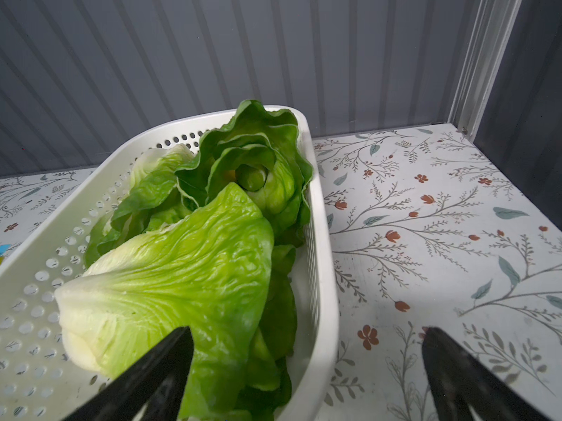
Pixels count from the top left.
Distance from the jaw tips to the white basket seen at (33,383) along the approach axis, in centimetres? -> 3.5 cm in the pointing direction.
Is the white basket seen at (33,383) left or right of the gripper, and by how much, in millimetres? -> Should be 201 mm left.
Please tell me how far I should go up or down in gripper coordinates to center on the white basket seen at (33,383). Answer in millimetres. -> Shift 96 mm down.
